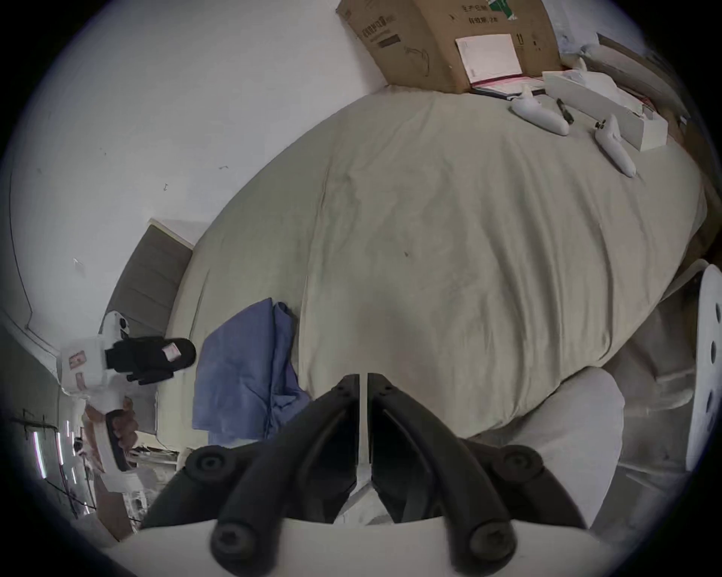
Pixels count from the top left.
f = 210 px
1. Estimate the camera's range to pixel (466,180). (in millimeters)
231 millimeters.
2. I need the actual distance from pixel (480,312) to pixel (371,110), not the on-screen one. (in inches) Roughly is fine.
28 inches.
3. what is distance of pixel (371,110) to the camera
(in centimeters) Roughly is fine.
55 centimeters.
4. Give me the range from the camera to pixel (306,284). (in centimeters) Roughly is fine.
29 centimeters.
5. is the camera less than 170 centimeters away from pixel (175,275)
Yes.
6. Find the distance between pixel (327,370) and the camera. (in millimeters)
214 millimeters.
